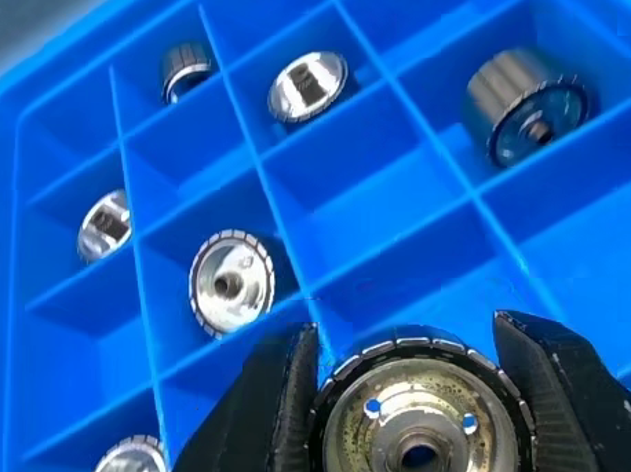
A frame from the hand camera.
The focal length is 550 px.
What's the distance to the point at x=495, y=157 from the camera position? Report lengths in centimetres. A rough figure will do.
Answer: approximately 16cm
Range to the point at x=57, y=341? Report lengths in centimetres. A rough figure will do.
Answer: approximately 20cm
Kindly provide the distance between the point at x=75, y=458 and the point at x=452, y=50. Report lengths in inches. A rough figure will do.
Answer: approximately 7in
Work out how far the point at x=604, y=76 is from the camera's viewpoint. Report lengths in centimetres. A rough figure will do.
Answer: approximately 15cm
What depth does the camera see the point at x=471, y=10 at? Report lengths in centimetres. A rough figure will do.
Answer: approximately 21cm
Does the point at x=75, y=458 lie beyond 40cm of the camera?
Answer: no
